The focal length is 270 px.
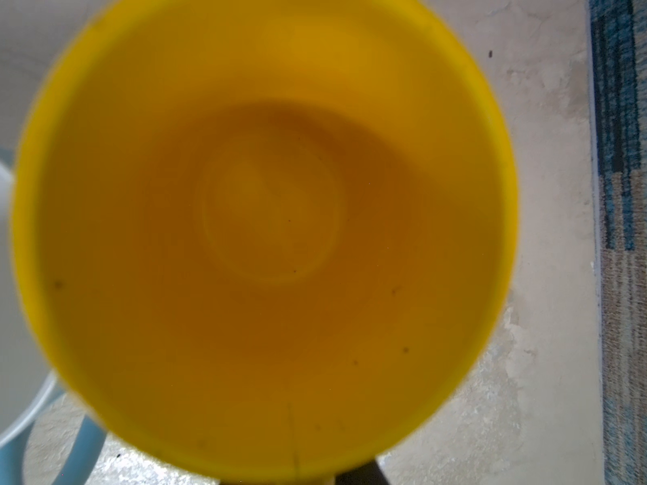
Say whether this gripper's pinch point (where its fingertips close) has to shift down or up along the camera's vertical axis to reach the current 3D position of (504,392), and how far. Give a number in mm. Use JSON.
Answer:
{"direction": "down", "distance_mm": 55}

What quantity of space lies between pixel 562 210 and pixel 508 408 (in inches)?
5.69

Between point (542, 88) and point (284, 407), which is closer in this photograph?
point (284, 407)

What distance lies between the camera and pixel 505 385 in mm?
216

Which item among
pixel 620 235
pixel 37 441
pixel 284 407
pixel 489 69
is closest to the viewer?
pixel 284 407

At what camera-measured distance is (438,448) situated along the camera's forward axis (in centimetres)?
20.7

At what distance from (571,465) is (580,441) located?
0.062 ft

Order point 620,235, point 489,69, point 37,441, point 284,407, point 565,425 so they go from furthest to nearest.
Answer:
point 620,235 → point 565,425 → point 489,69 → point 37,441 → point 284,407

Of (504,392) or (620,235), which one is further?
(620,235)

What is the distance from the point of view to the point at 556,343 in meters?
0.223

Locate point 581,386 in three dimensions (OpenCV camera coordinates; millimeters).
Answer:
(199, 104, 229)

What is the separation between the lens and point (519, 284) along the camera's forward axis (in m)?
0.215

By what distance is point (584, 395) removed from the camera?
0.230 meters

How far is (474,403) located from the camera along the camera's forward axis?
0.211 meters

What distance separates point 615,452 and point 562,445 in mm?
124

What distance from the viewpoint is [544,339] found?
22.1 cm

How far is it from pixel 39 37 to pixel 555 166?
349 millimetres

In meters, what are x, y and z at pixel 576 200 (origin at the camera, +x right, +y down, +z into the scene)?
(0.189, -0.030, 0.221)

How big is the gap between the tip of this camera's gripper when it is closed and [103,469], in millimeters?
168

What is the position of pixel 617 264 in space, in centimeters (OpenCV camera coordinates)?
(26.9, 1.9, 27.4)

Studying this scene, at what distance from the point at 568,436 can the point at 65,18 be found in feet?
1.437

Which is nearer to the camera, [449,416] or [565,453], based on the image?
[449,416]

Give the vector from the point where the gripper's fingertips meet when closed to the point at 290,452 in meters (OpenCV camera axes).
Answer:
(0.002, -0.011, -0.040)

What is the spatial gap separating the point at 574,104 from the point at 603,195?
0.111 metres

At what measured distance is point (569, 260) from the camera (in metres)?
0.222

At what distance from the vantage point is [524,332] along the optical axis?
21.7 cm

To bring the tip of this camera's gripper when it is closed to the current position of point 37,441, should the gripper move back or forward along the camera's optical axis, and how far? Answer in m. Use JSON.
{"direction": "forward", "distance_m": 0.058}
